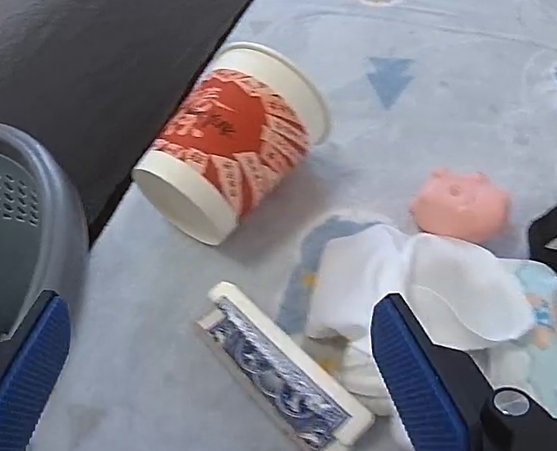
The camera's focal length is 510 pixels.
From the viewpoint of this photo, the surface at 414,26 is 35.9 cm away.
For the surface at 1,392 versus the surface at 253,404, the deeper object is the surface at 253,404.
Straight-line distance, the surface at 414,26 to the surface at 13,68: 36.8 cm.
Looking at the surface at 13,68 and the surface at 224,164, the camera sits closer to the surface at 224,164.
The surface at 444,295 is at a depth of 20.2 cm.
